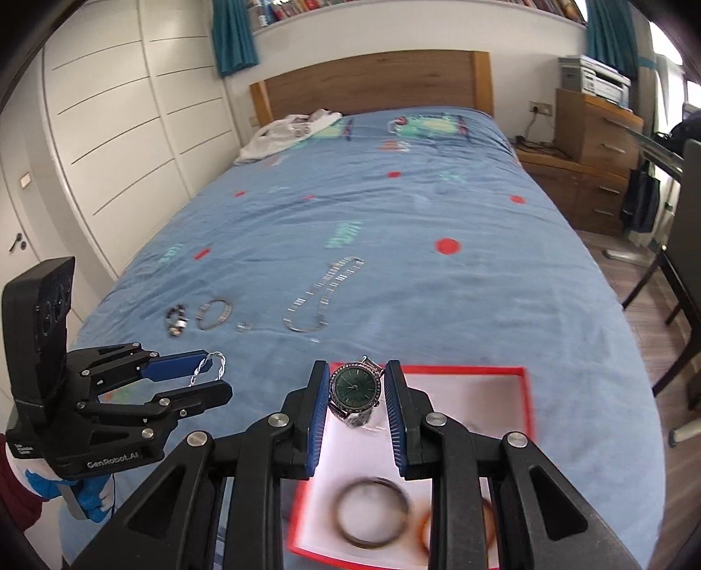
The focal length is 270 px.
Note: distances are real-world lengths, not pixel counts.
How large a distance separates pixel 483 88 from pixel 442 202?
125.5cm

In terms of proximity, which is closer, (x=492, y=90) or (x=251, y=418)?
(x=251, y=418)

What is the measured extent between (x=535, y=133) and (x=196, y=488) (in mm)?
2015

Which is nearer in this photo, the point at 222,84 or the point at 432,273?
the point at 432,273

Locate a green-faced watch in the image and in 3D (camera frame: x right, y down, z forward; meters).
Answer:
[355,386], at (-0.001, 0.039, 0.118)

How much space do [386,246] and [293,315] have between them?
0.208 metres

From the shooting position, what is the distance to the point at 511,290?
0.349 m

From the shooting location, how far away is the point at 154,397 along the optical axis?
0.387 feet

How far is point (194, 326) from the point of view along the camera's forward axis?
1.349 feet

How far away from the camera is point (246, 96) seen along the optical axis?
4.788 ft

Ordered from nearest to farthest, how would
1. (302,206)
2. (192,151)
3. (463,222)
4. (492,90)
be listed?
(463,222)
(302,206)
(492,90)
(192,151)

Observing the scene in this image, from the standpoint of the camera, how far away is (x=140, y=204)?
1019 millimetres

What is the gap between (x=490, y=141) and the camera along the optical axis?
947 mm

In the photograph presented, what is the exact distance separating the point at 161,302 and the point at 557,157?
5.984 ft

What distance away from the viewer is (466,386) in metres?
0.263

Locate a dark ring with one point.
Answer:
(373, 511)

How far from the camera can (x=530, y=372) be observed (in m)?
0.257

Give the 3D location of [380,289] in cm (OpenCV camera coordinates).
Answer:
(3.5, -1.4, 40.0)

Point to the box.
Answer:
[524, 395]

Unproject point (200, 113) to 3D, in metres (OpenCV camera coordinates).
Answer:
(-1.056, -1.254, 1.280)
